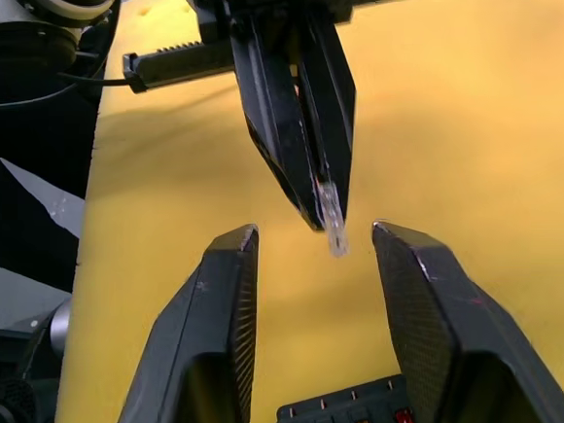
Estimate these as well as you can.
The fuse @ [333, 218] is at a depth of 9.8 cm.
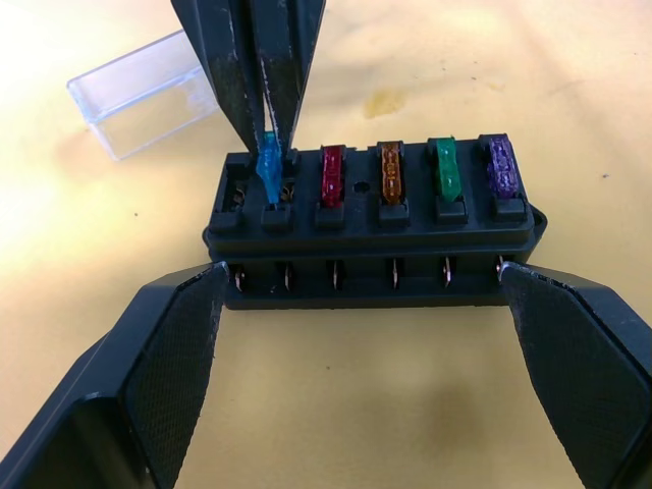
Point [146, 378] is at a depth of 6.1 cm.
